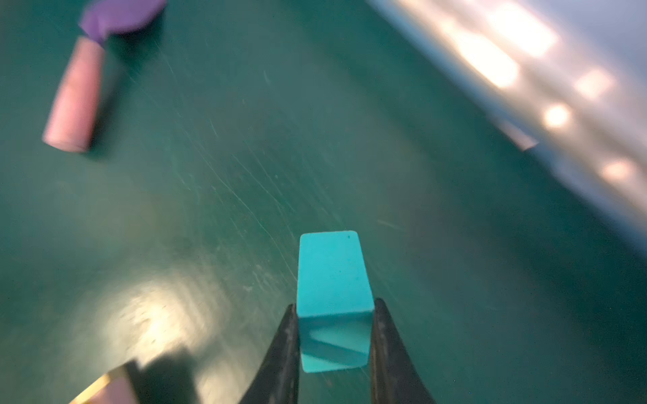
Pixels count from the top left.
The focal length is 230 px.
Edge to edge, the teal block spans 1.1 inches.
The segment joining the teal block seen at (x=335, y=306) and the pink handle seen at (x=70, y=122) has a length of 10.9 inches.
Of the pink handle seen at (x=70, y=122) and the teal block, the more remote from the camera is the pink handle.
